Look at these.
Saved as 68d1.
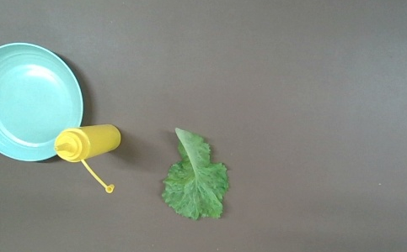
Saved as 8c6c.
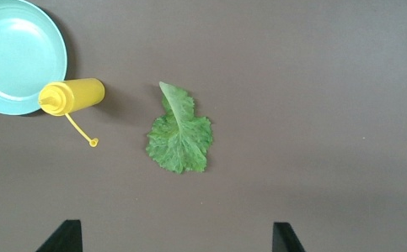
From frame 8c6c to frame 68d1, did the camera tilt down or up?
Up
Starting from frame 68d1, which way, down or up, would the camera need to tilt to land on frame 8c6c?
Down
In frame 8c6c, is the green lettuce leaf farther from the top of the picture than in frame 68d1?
No
